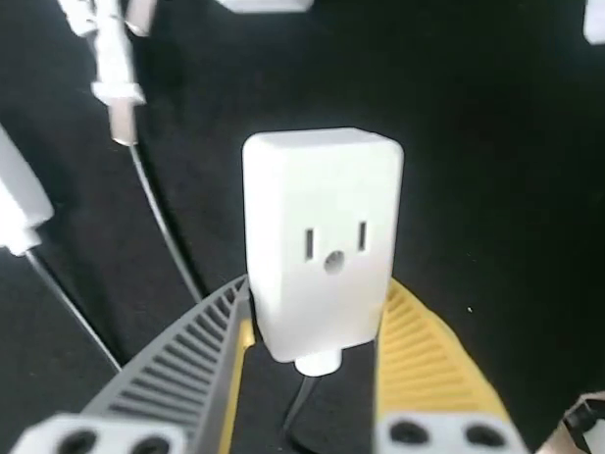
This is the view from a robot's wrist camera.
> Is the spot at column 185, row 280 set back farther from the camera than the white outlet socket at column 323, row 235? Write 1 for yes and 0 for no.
1
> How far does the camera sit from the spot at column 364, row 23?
14.6 centimeters.
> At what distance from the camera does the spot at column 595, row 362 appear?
16.6 centimeters.
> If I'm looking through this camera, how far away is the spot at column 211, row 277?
18.2 centimeters.
